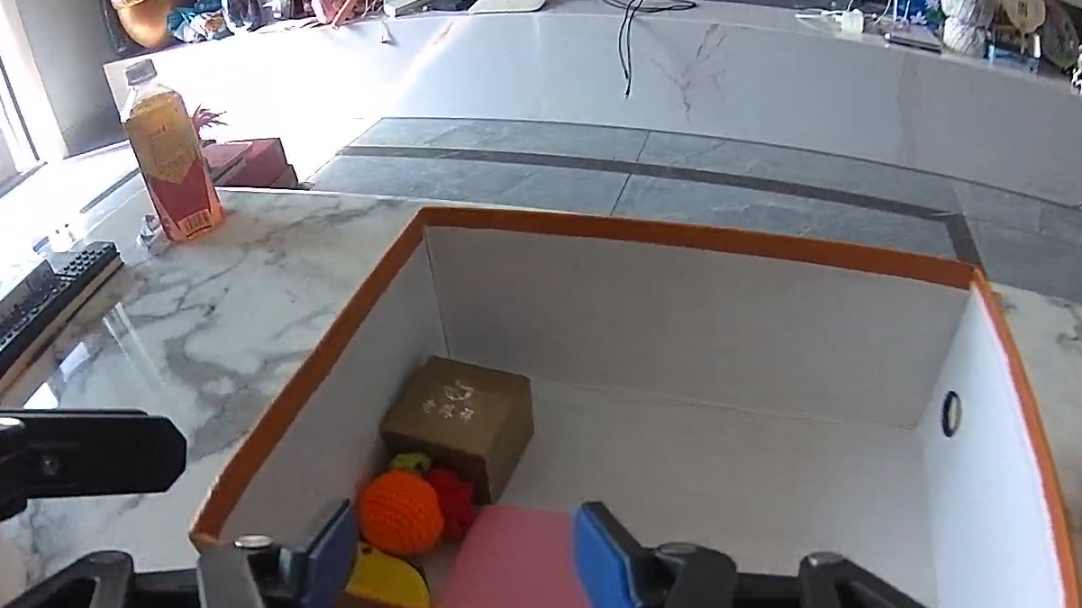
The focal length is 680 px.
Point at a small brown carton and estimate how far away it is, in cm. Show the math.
Pixel: (459, 412)
Edge pixels: (393, 399), (525, 450)
Apparent size = sqrt((525 - 393)^2 + (450 - 399)^2) = 142 px
Physical size: about 7.3 cm
Depth = focal length * physical size / apparent size = 680 * 7.3 / 142 = 35.0 cm
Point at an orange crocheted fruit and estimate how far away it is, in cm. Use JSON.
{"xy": [399, 514], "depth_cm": 30.2}
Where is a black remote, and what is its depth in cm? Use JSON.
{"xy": [70, 280], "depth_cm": 56.3}
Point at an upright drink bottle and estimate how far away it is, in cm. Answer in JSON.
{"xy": [171, 163], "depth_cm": 58.6}
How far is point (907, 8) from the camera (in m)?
1.29
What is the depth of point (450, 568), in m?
0.31
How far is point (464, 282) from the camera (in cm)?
37.0
